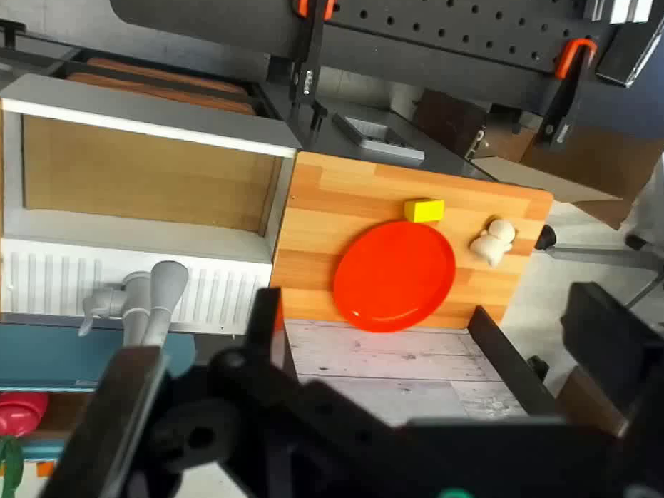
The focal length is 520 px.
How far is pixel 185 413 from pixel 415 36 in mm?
478

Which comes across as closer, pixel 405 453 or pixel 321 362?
pixel 405 453

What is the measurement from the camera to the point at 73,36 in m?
1.030

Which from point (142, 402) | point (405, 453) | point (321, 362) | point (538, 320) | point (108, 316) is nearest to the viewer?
point (405, 453)

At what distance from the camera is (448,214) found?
73.1 cm

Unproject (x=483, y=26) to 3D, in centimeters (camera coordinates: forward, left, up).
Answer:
(51.6, -15.0, 22.0)

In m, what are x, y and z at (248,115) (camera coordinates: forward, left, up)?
(0.843, 0.134, 0.216)

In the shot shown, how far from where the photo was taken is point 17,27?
887 millimetres

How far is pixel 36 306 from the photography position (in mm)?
667

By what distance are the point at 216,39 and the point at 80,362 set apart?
397 mm

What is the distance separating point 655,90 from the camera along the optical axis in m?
0.581

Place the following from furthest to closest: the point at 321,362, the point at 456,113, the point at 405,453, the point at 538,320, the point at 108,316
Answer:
the point at 538,320, the point at 456,113, the point at 321,362, the point at 108,316, the point at 405,453

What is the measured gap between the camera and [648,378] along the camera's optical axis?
0.101 meters

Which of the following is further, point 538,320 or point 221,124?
point 538,320

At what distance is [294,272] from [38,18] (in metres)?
0.752

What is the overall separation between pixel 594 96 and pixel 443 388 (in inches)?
16.34

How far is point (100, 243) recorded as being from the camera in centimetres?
66.4

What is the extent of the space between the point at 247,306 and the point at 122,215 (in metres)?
0.213

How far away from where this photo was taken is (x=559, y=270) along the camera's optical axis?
1.568m

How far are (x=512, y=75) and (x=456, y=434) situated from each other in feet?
1.727

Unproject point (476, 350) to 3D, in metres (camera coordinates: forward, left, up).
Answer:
(0.824, -0.227, -0.160)

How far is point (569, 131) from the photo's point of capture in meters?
0.556

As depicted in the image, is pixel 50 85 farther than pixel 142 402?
Yes
